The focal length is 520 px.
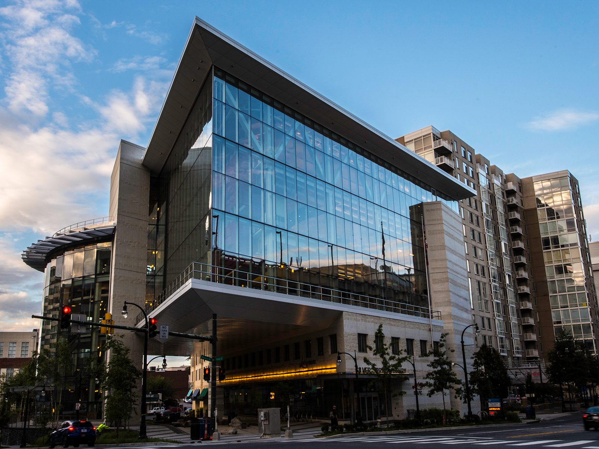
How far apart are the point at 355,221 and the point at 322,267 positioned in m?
8.05

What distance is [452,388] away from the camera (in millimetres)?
48751

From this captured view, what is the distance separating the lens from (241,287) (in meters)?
37.3

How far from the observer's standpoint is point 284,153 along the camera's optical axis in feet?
148

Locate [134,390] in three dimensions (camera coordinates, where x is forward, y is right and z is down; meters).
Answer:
(62.99, -19.91, 19.95)

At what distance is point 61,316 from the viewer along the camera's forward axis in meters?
23.6

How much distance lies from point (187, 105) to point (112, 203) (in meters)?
22.0

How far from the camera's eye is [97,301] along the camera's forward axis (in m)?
56.8

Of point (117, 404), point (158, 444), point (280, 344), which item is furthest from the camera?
point (280, 344)

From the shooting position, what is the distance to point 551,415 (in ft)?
197

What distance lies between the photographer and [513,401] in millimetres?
67937

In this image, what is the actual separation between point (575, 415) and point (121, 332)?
50.7 meters

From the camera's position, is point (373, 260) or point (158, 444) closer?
point (158, 444)

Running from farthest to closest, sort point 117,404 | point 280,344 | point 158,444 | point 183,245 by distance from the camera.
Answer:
point 280,344 → point 183,245 → point 117,404 → point 158,444

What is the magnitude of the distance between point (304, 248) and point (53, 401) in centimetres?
3193

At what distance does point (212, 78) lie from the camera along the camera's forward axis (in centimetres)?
4073

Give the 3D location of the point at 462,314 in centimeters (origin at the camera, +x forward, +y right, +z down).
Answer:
(6229, 1944, 1066)

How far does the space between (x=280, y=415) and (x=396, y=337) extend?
14.8m

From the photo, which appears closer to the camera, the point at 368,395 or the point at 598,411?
the point at 598,411

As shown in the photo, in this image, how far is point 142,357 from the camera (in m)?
54.6

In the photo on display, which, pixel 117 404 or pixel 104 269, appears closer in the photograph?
pixel 117 404

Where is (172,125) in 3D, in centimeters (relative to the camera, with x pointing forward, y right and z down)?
(5022, -1224, -948)

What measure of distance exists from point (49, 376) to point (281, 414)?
2362cm
